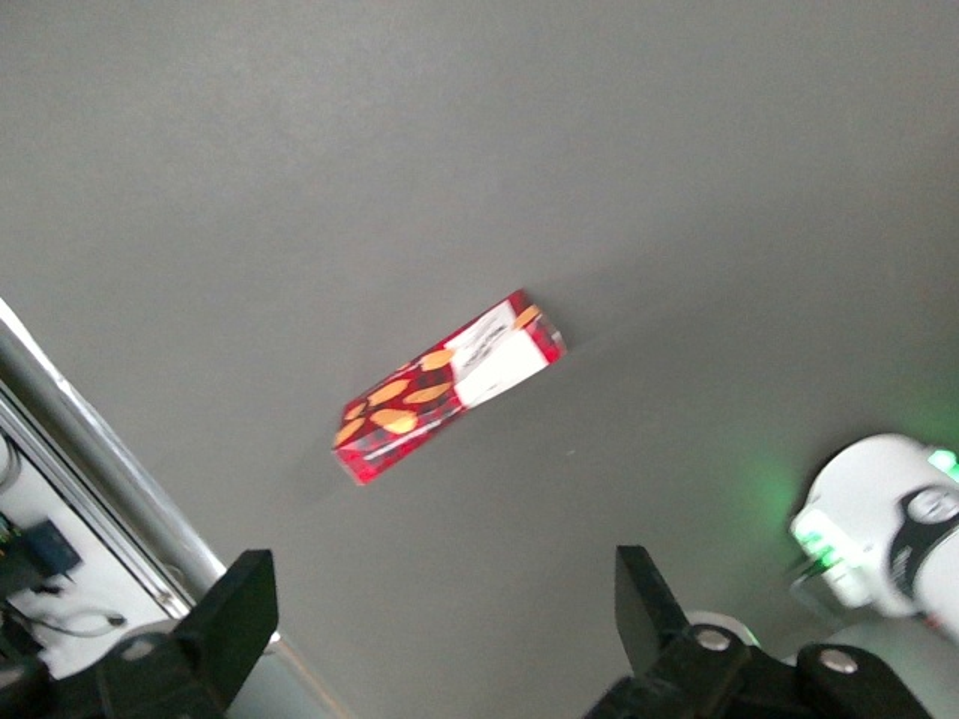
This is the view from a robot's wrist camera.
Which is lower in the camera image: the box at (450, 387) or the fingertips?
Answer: The fingertips
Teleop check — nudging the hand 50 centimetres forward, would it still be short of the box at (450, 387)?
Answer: No
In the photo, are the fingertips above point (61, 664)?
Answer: Yes
